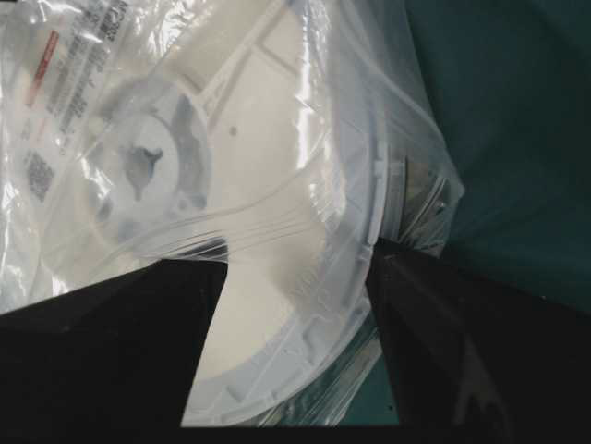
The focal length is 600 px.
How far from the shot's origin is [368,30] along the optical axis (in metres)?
0.151

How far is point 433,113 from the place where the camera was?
0.144 metres

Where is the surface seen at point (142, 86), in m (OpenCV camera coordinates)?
(-0.048, -0.047, 0.195)

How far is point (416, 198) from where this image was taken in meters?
0.144

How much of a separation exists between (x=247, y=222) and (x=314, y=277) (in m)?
0.026

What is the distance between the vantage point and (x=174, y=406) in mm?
122

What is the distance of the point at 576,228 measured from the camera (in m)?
0.138

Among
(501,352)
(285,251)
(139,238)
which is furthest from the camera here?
(139,238)

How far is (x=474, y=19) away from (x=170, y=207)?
10.4 centimetres

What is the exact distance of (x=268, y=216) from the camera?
0.168 m

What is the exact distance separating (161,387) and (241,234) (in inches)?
2.45

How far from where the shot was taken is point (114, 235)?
0.686 ft

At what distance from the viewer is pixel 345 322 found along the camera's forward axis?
0.159m

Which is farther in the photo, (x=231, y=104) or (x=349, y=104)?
(x=231, y=104)

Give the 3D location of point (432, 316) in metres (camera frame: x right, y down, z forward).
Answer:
(0.022, 0.013, 0.092)

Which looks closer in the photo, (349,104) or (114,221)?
(349,104)

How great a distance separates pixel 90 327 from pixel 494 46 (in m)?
0.107

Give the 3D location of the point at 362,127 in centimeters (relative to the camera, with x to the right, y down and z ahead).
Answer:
(1.7, -2.5, 14.7)

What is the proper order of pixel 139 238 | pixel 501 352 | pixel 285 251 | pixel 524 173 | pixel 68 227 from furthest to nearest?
pixel 68 227
pixel 139 238
pixel 285 251
pixel 524 173
pixel 501 352

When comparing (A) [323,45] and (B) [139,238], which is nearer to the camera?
(A) [323,45]

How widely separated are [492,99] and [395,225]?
0.122 feet

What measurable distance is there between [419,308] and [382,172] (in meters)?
0.051

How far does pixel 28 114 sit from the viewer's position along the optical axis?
0.743ft
